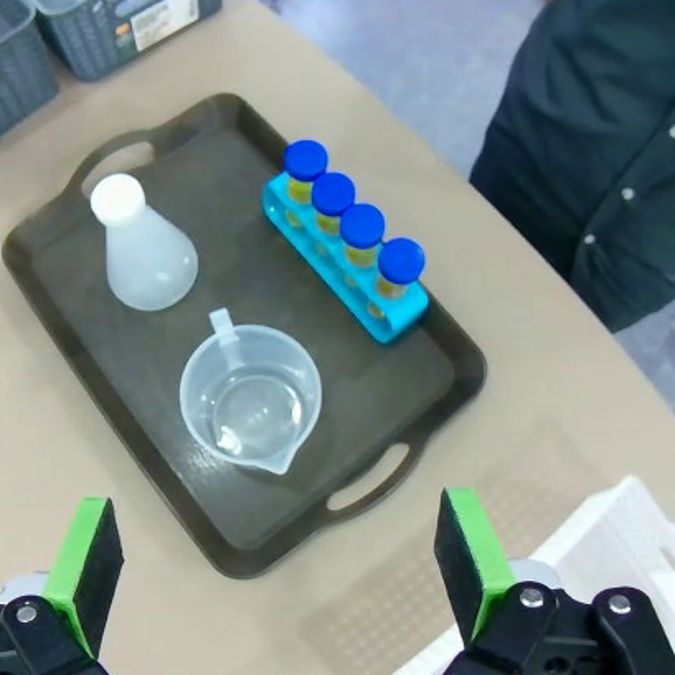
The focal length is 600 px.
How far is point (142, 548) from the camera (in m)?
0.482
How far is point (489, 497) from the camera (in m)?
0.487
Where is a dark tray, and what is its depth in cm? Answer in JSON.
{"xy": [391, 395], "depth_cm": 51.2}
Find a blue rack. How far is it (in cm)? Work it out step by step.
Location: (385, 317)
Edge pixels: (269, 183), (410, 324)
Size in the image = √((410 − 269)² + (324 − 183)²) = 199 px
Actual size ≈ 17.3 cm
Depth = focal length × actual size / size in the image = 600 × 17.3 / 199 = 52.2 cm
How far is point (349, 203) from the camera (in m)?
0.441
